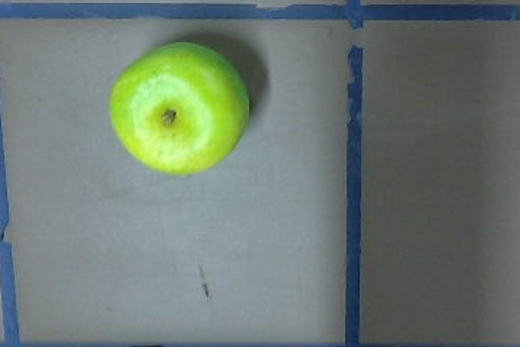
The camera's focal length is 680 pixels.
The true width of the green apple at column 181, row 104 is 3.1 inches.
